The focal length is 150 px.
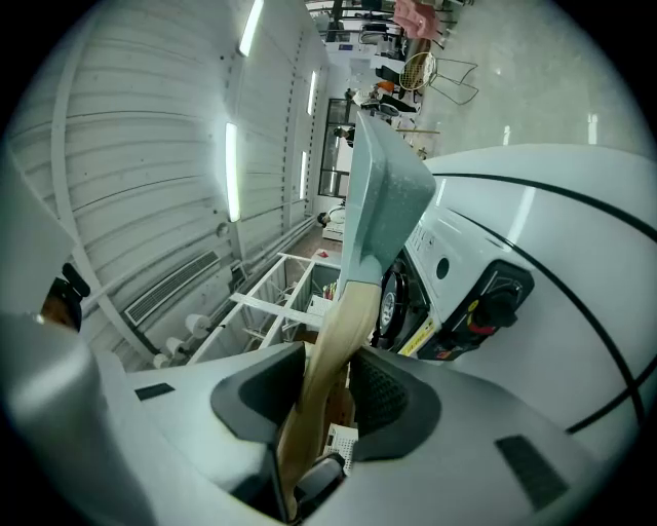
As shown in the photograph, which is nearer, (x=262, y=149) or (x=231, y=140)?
(x=231, y=140)

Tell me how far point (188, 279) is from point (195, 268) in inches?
6.54

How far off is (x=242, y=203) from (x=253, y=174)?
56.4 cm

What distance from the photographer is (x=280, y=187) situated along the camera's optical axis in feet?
10.682

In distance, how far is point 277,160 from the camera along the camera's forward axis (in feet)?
9.267

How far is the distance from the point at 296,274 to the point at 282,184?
229.7cm

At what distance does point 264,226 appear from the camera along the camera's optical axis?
3033 millimetres

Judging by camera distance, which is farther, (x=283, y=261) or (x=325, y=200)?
(x=325, y=200)

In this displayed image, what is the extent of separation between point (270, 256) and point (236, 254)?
2.147ft

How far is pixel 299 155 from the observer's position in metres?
3.506

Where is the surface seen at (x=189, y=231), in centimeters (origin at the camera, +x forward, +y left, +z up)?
(147.3, 167.9, 42.0)

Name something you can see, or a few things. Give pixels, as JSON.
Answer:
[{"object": "pan", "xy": [382, 195]}, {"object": "handle", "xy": [334, 338]}, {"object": "stove", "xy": [452, 276]}]

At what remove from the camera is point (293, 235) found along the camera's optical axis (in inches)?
143.46

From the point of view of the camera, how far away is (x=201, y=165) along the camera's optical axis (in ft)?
4.399

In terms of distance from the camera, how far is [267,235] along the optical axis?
10.604 ft

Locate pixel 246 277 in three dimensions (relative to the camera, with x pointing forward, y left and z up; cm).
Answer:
(229.0, 130.3, -18.0)

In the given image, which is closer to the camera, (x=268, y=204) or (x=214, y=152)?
(x=214, y=152)

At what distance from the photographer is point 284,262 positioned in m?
2.152
